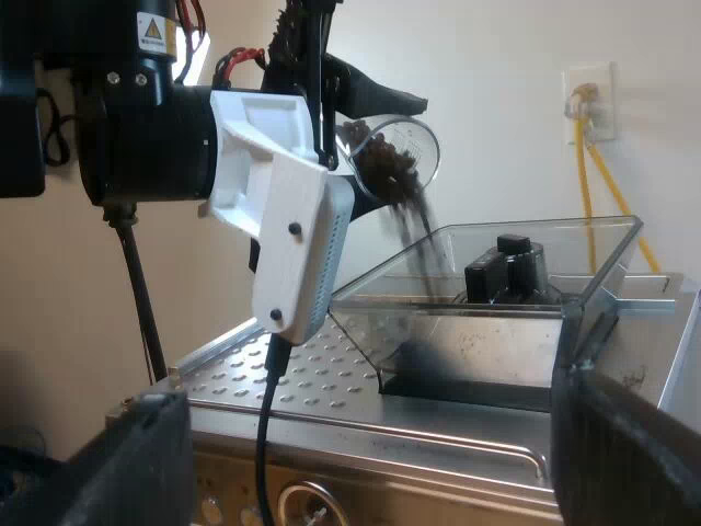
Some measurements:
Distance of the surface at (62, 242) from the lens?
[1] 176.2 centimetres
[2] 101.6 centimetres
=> [1]
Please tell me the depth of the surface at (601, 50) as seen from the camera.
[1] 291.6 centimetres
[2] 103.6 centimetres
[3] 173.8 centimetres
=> [2]
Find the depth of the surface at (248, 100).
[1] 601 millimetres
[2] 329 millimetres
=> [2]
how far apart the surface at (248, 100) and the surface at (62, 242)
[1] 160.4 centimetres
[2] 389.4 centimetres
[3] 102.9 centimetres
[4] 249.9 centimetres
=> [1]
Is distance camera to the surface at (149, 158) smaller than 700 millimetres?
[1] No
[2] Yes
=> [2]
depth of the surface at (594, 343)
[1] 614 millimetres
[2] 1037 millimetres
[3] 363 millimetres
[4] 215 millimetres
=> [3]
